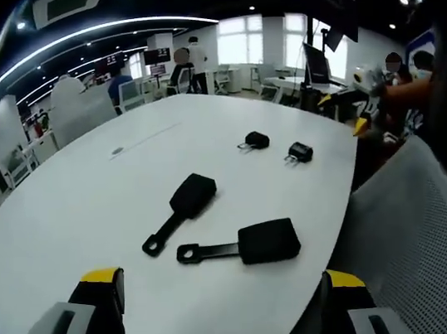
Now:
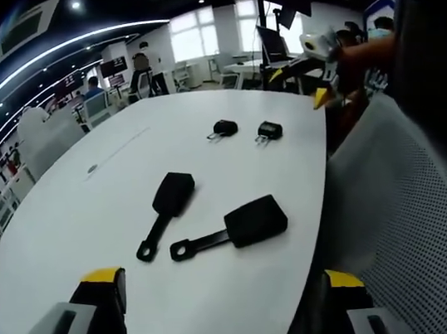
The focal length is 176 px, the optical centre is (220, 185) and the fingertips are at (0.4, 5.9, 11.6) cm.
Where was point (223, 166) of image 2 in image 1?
[248, 178]
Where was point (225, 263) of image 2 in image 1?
[230, 275]
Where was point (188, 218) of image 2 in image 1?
[202, 222]
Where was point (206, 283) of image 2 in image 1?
[206, 291]
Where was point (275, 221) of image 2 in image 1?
[288, 245]
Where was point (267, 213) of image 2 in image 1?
[281, 236]
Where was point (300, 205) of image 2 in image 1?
[315, 234]
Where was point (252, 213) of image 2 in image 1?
[266, 233]
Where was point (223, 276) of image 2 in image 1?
[225, 287]
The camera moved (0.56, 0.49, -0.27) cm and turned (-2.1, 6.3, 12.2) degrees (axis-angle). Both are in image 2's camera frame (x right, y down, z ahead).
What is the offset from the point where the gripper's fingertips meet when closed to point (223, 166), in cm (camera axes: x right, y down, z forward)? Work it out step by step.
In image 1: (248, 178)
Lens distortion: small
Without the rotation = (248, 178) rotated by (2.1, -6.3, -12.2) degrees = (226, 168)
Disparity in x = 226 − 223 = 3 px, too small to triangulate
Estimated depth ≈ 34.4 cm
Right of the camera ≈ 0.7 cm
Down from the camera ≈ -3.9 cm
Offset = (right, down, depth) − fingertips = (0.7, -3.9, 34.4) − (0.4, 5.9, 11.6) = (0.3, -9.8, 22.8) cm
Between the fingers? no
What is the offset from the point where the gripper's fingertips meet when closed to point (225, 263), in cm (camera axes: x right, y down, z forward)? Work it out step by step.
In image 1: (230, 275)
Lens distortion: small
Without the rotation = (230, 275) rotated by (2.1, -6.3, -12.2) degrees = (228, 265)
Disparity in x = 228 − 225 = 3 px, too small to triangulate
Estimated depth ≈ 21.0 cm
Right of the camera ≈ 0.7 cm
Down from the camera ≈ 9.9 cm
Offset = (right, down, depth) − fingertips = (0.7, 9.9, 21.0) − (0.4, 5.9, 11.6) = (0.3, 4.0, 9.4) cm
Between the fingers? no
